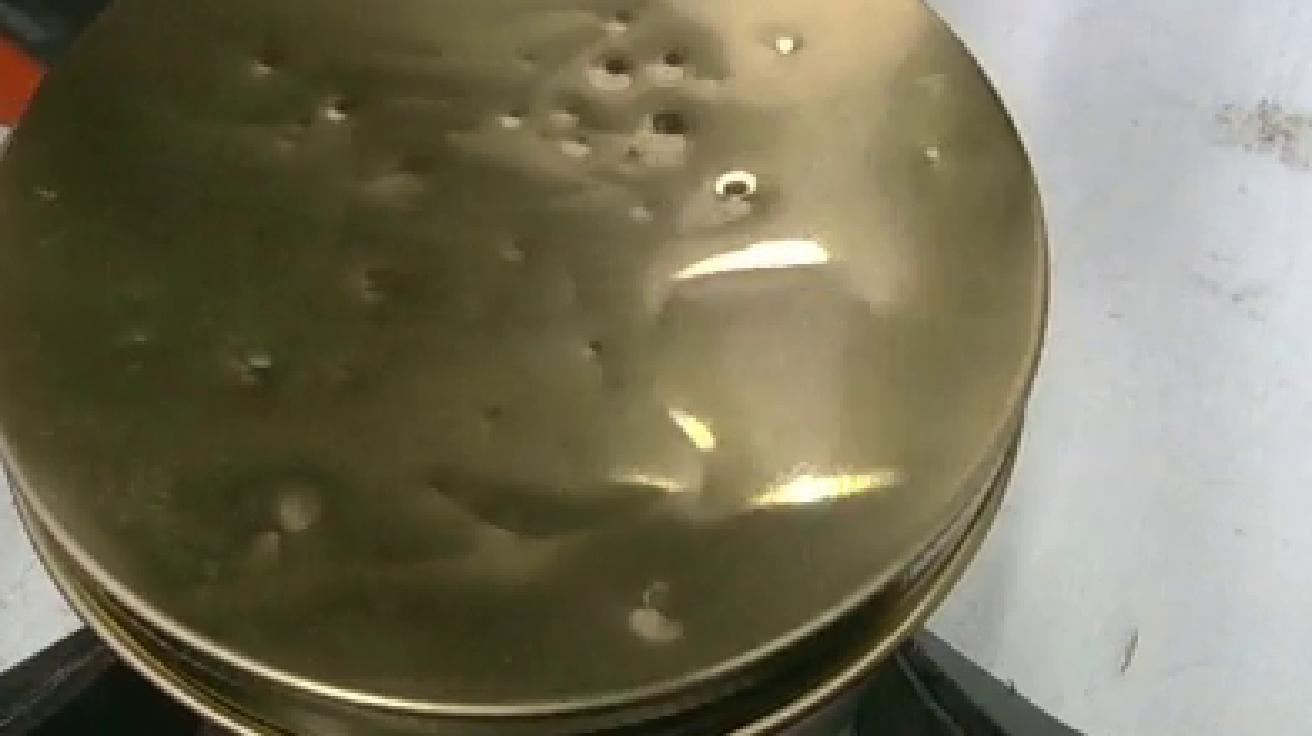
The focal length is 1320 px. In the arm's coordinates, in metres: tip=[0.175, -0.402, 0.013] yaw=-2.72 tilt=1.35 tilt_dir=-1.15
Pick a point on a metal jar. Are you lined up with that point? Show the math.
Metal jar: at (510, 409)
Spot straight below the gripper: (525, 641)
Offset right in the image: about 0.003 m
Offset up in the image: about -0.007 m (measured in the arm's xy plane; from this camera angle, the point appears above the landing spot)
Image right, in the arm's axes = (cos(yaw), sin(yaw)) = (cos(-2.72), sin(-2.72)) = (-0.912, -0.409)
Image up, in the arm's axes = (-sin(yaw), cos(yaw)) = (0.409, -0.912)
Move = offset right * image right + offset up * image up = 0.003 * (-0.912, -0.409) + (-0.007) * (0.409, -0.912) = (-0.006, 0.005) m
Target = tip + move = (0.175, -0.402) + (-0.006, 0.005) = (0.169, -0.397) m
Distance to move = sqrt((-0.006)^2 + 0.005^2) = 0.008 m
Lined up (within 0.02 m)? 0.008 < 0.02, so yes
